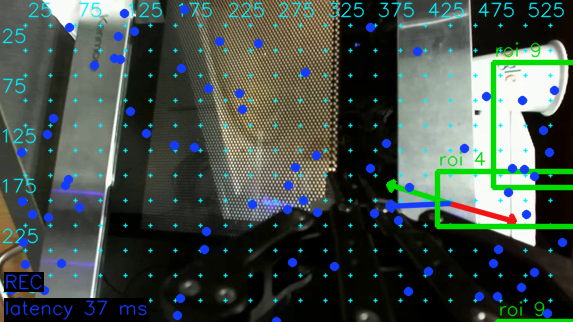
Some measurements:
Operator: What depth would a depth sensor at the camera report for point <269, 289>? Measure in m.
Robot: 0.107 metres
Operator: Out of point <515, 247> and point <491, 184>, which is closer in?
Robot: point <515, 247>
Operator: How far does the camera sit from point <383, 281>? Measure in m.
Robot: 0.080 metres
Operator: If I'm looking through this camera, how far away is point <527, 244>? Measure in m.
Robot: 0.106 metres
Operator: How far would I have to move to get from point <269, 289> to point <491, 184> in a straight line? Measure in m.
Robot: 0.418 metres
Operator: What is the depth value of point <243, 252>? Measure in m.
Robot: 0.100 metres
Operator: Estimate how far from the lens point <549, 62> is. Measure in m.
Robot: 0.356 metres
